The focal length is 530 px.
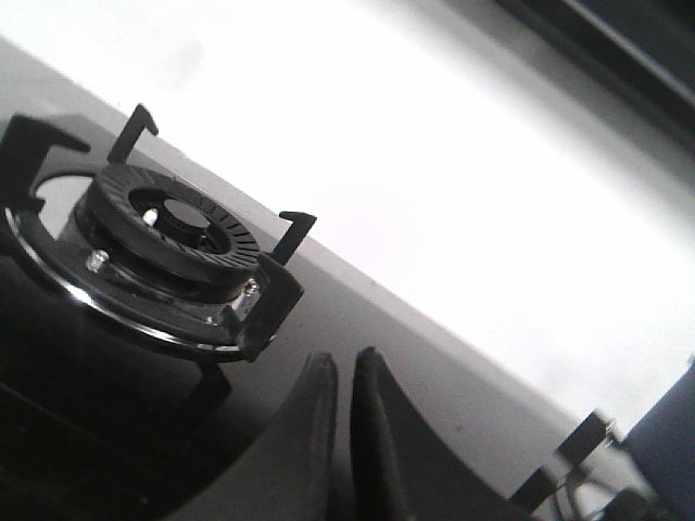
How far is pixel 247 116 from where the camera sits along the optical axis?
579 mm

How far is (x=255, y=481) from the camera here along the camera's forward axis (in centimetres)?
6.7

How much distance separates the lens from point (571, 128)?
0.564 metres

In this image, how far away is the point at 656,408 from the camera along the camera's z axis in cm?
40.4

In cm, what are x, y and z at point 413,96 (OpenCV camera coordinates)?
(6.9, -15.0, 56.4)

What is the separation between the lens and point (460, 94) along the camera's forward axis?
1.837ft

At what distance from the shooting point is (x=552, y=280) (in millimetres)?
611

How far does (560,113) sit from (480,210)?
128mm

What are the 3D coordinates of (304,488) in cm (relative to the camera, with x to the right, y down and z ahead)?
(-0.5, 3.0, 6.5)

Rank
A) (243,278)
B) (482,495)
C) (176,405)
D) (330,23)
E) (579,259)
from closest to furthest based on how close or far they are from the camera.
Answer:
(482,495) → (176,405) → (243,278) → (330,23) → (579,259)

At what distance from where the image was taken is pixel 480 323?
2.063ft

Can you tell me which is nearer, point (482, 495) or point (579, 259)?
point (482, 495)

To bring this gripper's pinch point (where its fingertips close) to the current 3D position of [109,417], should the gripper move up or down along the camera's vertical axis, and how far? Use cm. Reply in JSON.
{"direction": "down", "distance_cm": 3.9}

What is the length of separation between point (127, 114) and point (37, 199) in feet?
1.078

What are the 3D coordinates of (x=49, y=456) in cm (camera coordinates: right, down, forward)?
(-10.4, 7.6, 18.8)

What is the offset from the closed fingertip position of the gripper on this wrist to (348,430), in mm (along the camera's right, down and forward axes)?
(0, 81, 204)

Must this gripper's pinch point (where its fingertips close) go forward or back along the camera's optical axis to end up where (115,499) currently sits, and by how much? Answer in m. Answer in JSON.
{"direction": "forward", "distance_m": 0.073}

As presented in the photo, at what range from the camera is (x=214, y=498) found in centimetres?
6.3

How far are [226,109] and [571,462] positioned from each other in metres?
0.486

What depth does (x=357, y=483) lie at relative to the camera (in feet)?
0.308

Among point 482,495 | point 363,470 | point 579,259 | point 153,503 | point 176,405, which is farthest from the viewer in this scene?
point 579,259

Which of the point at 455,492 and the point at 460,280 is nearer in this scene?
the point at 455,492

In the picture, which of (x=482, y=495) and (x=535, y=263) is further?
(x=535, y=263)

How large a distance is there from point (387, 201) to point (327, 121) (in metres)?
0.109

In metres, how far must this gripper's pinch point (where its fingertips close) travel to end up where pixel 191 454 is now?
0.142

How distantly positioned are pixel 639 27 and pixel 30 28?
0.605 metres
